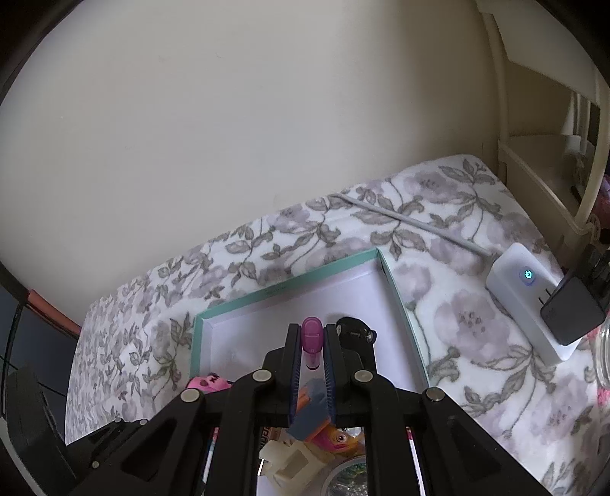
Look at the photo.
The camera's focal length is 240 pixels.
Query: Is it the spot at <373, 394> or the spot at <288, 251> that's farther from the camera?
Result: Comparing the spot at <288, 251> and the spot at <373, 394>, the more distant object is the spot at <288, 251>.
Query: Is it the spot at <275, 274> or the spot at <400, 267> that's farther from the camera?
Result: Comparing the spot at <400, 267> and the spot at <275, 274>, the more distant object is the spot at <275, 274>.
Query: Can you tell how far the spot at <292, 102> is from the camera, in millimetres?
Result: Judging by eye, the spot at <292, 102> is 253 millimetres from the camera.
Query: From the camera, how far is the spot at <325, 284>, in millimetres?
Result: Judging by eye, the spot at <325, 284> is 240 millimetres from the camera.
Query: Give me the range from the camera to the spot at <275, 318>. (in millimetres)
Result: The camera depth at the spot at <275, 318> is 246 millimetres.
